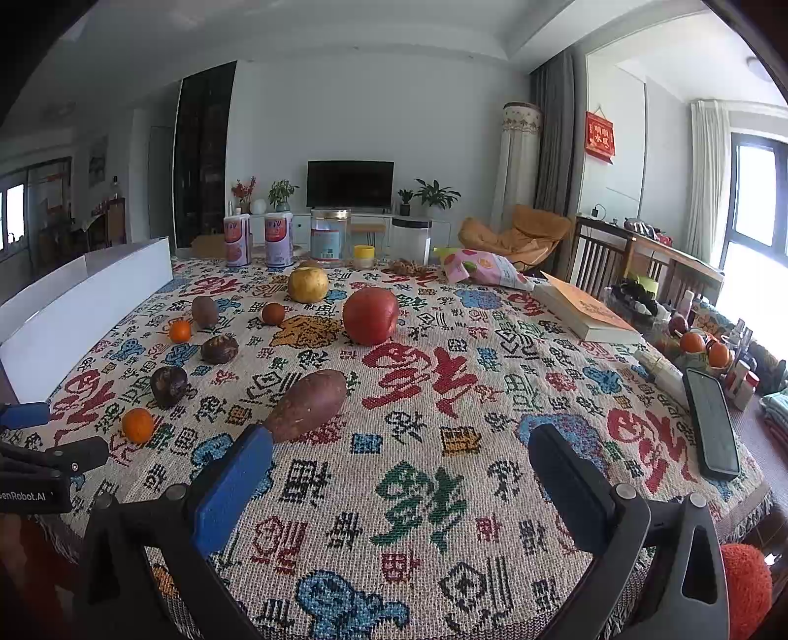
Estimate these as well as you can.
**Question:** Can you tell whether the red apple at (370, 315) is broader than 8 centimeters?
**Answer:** No.

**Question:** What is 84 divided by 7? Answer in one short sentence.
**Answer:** 84 divided by 7 is 12.

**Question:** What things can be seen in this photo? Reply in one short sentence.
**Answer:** I can see fruit, root vegetables, a book, a phone, jars and canisters on a patterned cloth, with a television and plants behind.

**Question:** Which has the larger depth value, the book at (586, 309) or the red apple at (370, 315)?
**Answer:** The book.

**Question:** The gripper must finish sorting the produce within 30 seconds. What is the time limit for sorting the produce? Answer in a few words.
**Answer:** 30 seconds

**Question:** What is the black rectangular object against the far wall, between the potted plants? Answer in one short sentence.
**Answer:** It is a television.

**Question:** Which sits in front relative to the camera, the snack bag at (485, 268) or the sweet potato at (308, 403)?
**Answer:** The sweet potato.

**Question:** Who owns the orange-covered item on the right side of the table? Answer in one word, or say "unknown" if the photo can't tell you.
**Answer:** Unknown

